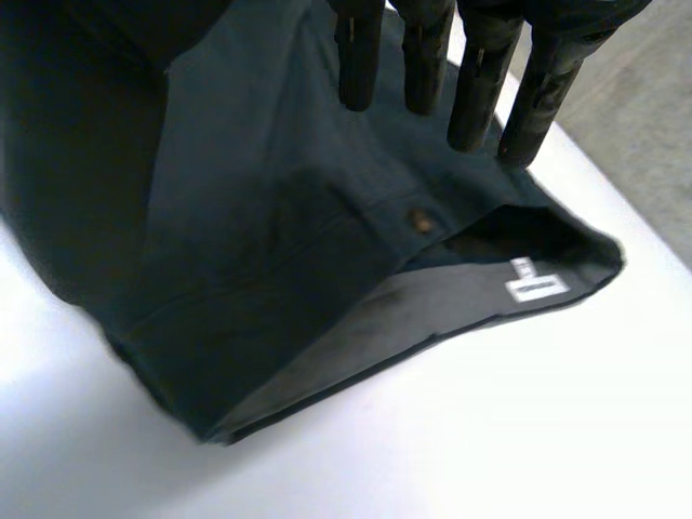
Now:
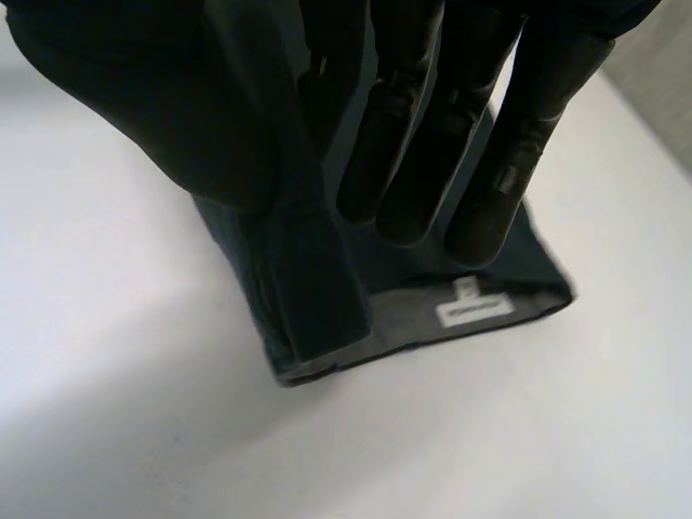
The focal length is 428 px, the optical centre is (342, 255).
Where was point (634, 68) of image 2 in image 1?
[595, 127]
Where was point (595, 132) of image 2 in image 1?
[571, 181]
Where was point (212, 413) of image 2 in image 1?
out of view
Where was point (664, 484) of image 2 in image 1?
out of view
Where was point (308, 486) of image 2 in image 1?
out of view
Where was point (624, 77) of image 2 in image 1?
[586, 135]
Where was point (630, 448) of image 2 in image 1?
out of view
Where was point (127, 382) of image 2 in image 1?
out of view
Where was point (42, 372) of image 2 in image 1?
out of view
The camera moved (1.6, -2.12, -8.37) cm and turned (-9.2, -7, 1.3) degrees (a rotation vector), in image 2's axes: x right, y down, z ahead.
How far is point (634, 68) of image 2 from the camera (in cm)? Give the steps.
Same point in image 1: (595, 127)
Lens distortion: small
Without the rotation = (595, 127) rotated by (9.2, 7, -1.3) degrees = (689, 24)
Shift in x = 689 − 634 = 55 px
Pixels from centre = 689 − 342 = 347 px
Depth = (focal length × move right − pixels from centre × move ahead) ÷ shift = (428 × 1.6 − 347 × (-8.37)) ÷ 55 = (684.8 − (-2904.39)) ÷ 55 = 3589.19 ÷ 55 = 65.3 cm
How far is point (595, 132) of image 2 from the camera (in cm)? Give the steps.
Same point in image 1: (571, 181)
Lens distortion: small
Without the rotation = (571, 181) rotated by (9.2, 7, -1.3) degrees = (653, 92)
Shift in x = 653 − 595 = 58 px
Pixels from centre = 653 − 342 = 311 px
Depth = (focal length × move right − pixels from centre × move ahead) ÷ shift = (428 × 1.6 − 311 × (-8.37)) ÷ 58 = (684.8 − (-2603.07)) ÷ 58 = 3287.87 ÷ 58 = 56.7 cm
